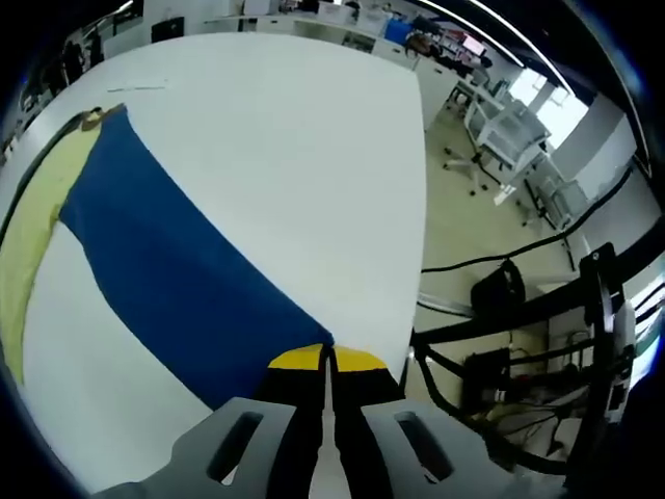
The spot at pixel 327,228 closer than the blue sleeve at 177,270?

no

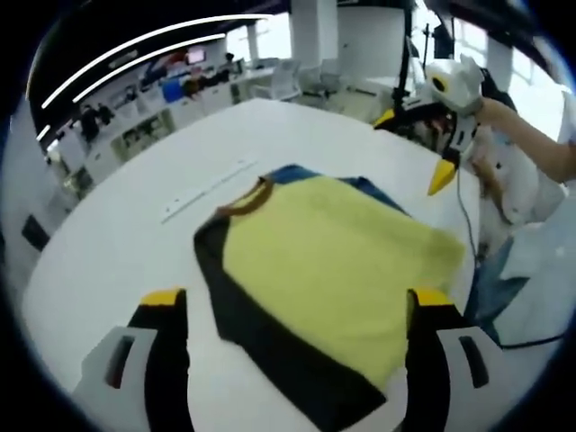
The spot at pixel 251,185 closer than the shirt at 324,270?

no

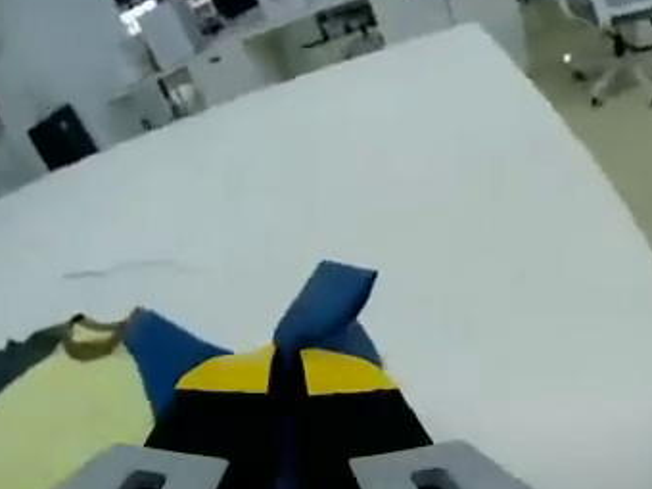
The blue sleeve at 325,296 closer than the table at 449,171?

yes

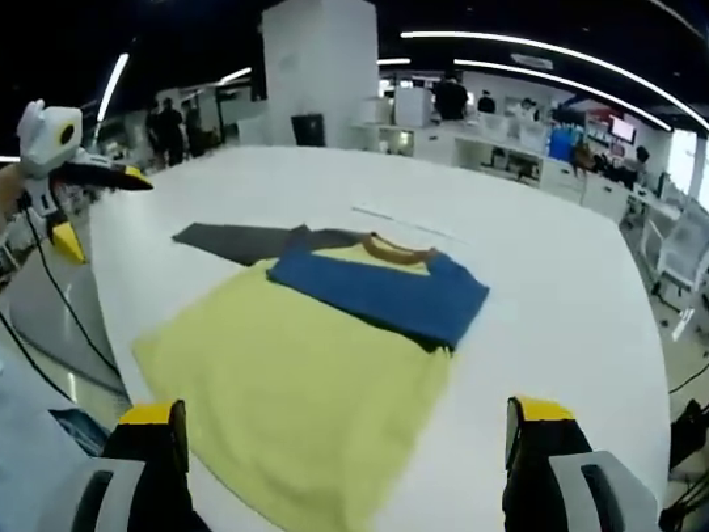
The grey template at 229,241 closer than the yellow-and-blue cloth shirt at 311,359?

no

